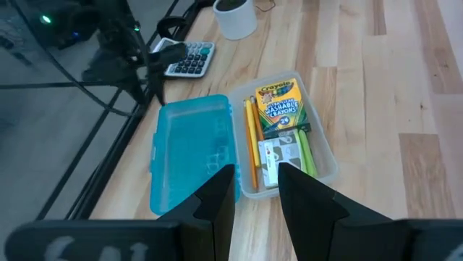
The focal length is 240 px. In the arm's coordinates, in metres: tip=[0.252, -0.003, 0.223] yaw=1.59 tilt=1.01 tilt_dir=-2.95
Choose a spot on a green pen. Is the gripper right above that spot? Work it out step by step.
Green pen: pixel (309, 154)
Where the gripper would land: (292, 256)
Error right in the image ≈ 0.046 m
Error up in the image ≈ 0.131 m
Image right, in the arm's axes = (cos(yaw), sin(yaw)) = (cos(1.59), sin(1.59)) = (-0.019, 1.000)
Image up, in the arm's axes = (-sin(yaw), cos(yaw)) = (-1.000, -0.019)
Move = error right * image right + error up * image up = 0.046 * (-0.019, 1.000) + 0.131 * (-1.000, -0.019) = (-0.132, 0.044) m
Target = tip + move = (0.252, -0.003) + (-0.132, 0.044) = (0.120, 0.041) m
Length of the move = sqrt((-0.132)^2 + 0.044^2) = 0.139 m
Lined up (within 0.02 m)? 0.139 >= 0.02, so no
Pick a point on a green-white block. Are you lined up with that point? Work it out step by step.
Green-white block: pixel (280, 155)
Where the gripper would land: (292, 256)
Error right in the image ≈ 0.004 m
Error up in the image ≈ 0.132 m
Image right, in the arm's axes = (cos(yaw), sin(yaw)) = (cos(1.59), sin(1.59)) = (-0.019, 1.000)
Image up, in the arm's axes = (-sin(yaw), cos(yaw)) = (-1.000, -0.019)
Move = error right * image right + error up * image up = 0.004 * (-0.019, 1.000) + 0.132 * (-1.000, -0.019) = (-0.132, 0.001) m
Target = tip + move = (0.252, -0.003) + (-0.132, 0.001) = (0.120, -0.002) m
Length of the move = sqrt((-0.132)^2 + 0.001^2) = 0.132 m
Lined up (within 0.02 m)? 0.132 >= 0.02, so no
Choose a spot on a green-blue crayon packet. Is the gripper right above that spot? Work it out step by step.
Green-blue crayon packet: pixel (282, 107)
Where the gripper would land: (292, 256)
Error right in the image ≈ 0.018 m, ignoring height (the point only appears left of the landing spot because of the viewpoint)
Error up in the image ≈ 0.210 m
Image right, in the arm's axes = (cos(yaw), sin(yaw)) = (cos(1.59), sin(1.59)) = (-0.019, 1.000)
Image up, in the arm's axes = (-sin(yaw), cos(yaw)) = (-1.000, -0.019)
Move = error right * image right + error up * image up = 0.018 * (-0.019, 1.000) + 0.210 * (-1.000, -0.019) = (-0.210, 0.014) m
Target = tip + move = (0.252, -0.003) + (-0.210, 0.014) = (0.042, 0.011) m
Length of the move = sqrt((-0.210)^2 + 0.014^2) = 0.210 m
Lined up (within 0.02 m)? 0.210 >= 0.02, so no
